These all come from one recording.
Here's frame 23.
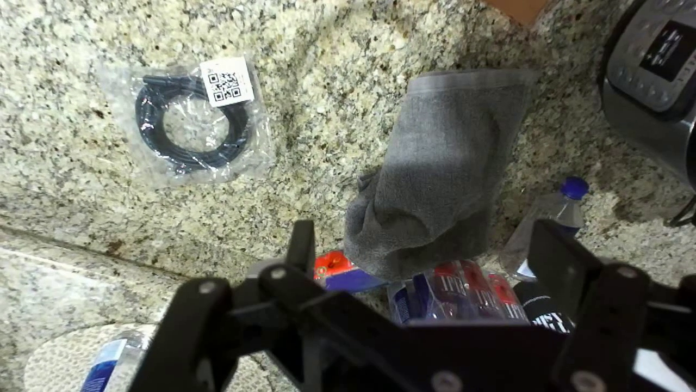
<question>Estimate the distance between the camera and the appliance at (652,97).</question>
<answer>Around 379 millimetres.</answer>
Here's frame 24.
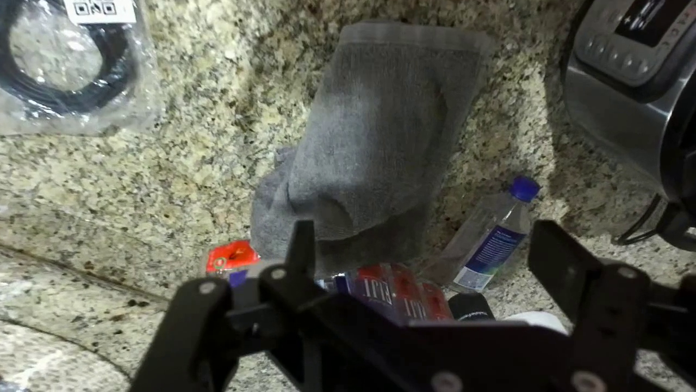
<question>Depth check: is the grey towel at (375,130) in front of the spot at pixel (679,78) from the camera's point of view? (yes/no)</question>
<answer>No.</answer>
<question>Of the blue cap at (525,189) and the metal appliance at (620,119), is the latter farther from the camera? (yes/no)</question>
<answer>No.</answer>
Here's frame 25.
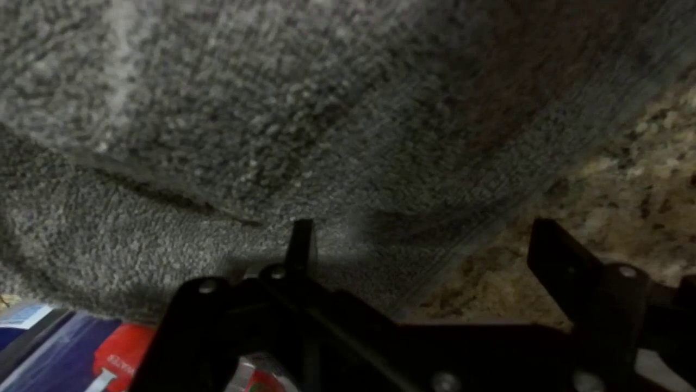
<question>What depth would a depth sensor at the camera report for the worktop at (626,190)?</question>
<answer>Around 159 millimetres.</answer>
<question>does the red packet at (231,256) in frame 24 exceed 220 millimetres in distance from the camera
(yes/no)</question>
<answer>Yes.</answer>
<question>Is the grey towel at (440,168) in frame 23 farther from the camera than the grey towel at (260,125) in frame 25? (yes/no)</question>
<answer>Yes.</answer>
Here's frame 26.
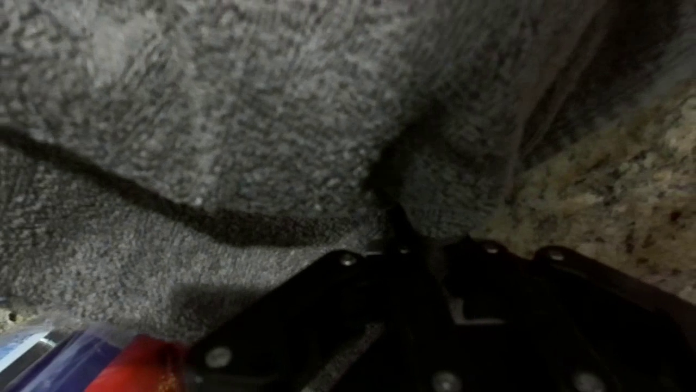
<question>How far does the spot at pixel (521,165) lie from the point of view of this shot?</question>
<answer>Around 163 millimetres.</answer>
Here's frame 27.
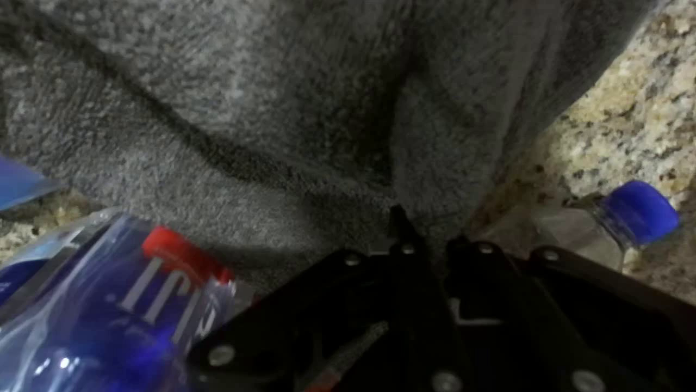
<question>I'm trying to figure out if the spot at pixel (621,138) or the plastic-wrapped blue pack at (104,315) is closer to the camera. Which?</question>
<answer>The plastic-wrapped blue pack at (104,315).</answer>
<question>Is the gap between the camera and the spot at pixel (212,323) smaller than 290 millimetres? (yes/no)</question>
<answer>Yes.</answer>
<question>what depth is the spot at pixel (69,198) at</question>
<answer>Around 229 millimetres.</answer>
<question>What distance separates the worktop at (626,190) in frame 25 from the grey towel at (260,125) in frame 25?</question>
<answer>Around 147 millimetres.</answer>
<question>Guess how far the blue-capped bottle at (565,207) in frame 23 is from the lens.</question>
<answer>Around 569 millimetres.</answer>
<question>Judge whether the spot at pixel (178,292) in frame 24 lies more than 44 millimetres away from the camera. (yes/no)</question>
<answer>Yes.</answer>
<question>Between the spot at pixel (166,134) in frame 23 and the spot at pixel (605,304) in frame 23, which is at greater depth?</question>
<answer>The spot at pixel (166,134) in frame 23.</answer>
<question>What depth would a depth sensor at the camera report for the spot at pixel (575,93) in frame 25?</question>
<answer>Around 132 millimetres.</answer>
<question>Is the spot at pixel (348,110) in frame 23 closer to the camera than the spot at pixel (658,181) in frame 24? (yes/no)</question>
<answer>No.</answer>
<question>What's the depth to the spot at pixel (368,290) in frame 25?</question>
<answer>Around 179 millimetres.</answer>
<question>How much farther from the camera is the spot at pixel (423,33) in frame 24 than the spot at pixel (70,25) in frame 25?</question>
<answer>289 millimetres.</answer>
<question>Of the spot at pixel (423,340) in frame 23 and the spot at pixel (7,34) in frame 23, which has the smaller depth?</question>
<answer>The spot at pixel (423,340) in frame 23.</answer>
